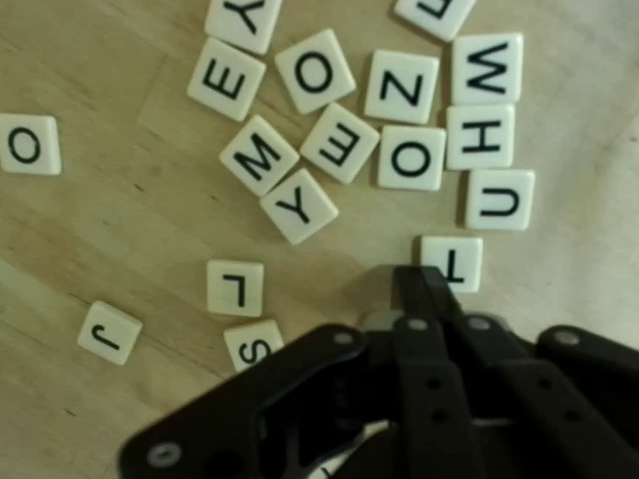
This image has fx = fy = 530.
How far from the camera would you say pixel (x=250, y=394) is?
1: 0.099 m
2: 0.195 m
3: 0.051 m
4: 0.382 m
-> 1
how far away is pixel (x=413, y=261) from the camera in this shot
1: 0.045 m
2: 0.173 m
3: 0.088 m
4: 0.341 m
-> 2
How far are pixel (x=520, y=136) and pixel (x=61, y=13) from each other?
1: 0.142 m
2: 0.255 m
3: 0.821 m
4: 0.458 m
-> 1
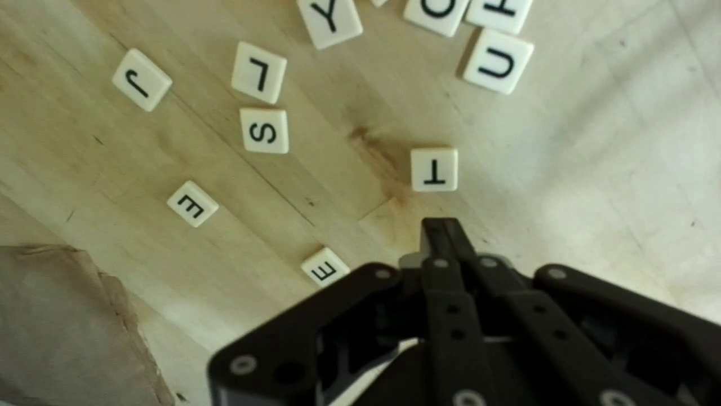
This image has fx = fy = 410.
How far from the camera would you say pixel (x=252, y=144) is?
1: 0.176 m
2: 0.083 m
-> 1
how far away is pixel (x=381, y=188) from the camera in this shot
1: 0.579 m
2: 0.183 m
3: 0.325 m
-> 2
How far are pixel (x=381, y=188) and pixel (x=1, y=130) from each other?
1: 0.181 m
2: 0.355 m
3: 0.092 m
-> 1
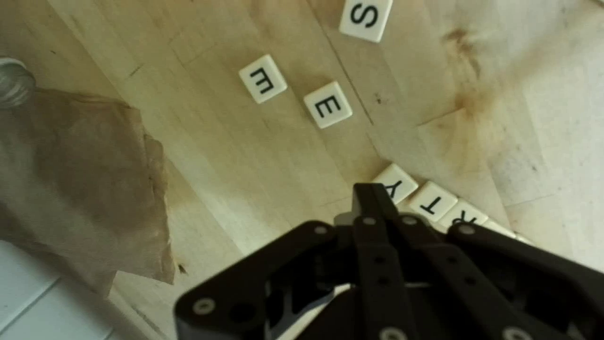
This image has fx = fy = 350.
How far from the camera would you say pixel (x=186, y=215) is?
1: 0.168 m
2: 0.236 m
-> 2
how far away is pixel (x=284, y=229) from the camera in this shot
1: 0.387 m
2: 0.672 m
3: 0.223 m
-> 3
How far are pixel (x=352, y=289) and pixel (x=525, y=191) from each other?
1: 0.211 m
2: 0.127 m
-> 2
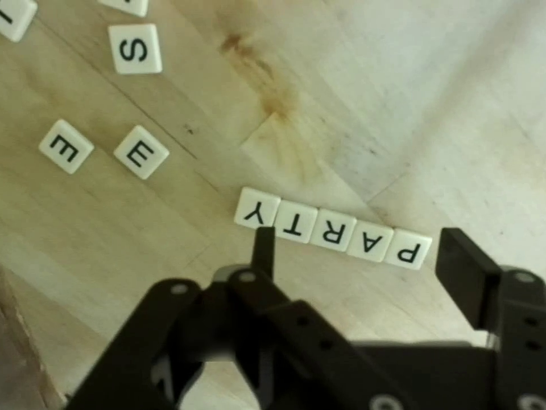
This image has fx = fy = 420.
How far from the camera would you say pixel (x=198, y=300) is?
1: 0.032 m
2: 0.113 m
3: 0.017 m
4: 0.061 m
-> 2
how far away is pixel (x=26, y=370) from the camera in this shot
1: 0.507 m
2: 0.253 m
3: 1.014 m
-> 2
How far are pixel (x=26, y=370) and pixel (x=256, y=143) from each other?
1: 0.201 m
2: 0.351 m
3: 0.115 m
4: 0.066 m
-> 1
